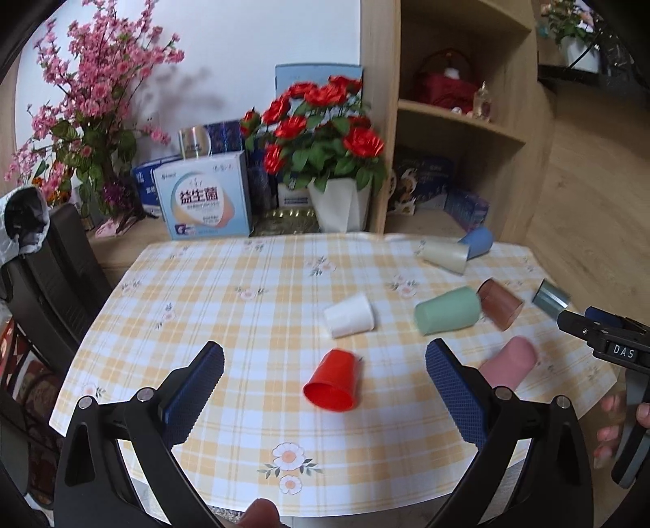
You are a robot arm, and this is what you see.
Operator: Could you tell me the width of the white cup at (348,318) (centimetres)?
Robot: 7.2 centimetres
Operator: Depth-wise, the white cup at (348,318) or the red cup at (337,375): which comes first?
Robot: the red cup
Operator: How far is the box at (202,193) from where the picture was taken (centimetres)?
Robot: 61.8 centimetres
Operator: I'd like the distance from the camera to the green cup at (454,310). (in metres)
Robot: 0.364 metres
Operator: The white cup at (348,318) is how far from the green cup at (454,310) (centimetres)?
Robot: 17.6 centimetres
